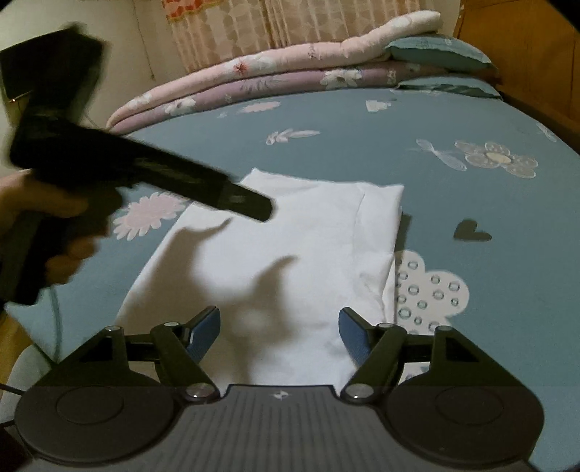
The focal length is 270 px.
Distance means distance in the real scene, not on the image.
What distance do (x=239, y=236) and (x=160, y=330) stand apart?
187 millimetres

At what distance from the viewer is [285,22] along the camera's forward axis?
186.6 centimetres

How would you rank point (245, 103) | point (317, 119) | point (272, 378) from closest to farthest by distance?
1. point (272, 378)
2. point (317, 119)
3. point (245, 103)

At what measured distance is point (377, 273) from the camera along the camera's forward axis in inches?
7.70

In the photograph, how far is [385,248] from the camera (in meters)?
0.21

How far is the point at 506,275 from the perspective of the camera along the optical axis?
174 millimetres

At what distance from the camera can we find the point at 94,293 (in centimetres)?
25.3

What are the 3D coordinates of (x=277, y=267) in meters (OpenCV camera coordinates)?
(-0.004, 0.015, 0.229)

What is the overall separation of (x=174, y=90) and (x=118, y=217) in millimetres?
1105

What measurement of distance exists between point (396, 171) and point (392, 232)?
162mm

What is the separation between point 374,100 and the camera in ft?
2.21

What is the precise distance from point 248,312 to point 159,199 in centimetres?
29.1

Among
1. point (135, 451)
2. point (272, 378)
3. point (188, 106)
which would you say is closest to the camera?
point (135, 451)

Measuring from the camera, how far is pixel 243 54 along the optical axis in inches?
87.59

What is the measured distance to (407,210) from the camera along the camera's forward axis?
266 mm

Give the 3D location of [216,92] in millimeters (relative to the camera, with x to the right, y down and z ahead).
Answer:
(-304, -723, 1059)

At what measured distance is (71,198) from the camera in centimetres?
11.4

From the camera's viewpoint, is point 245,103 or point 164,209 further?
point 245,103

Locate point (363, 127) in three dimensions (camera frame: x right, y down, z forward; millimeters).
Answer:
(162, -245, 487)

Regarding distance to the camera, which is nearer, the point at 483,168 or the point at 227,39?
the point at 483,168

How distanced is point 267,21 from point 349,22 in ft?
2.57

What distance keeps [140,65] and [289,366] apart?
10.630 ft

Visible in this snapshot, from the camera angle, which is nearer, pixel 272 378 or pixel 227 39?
pixel 272 378
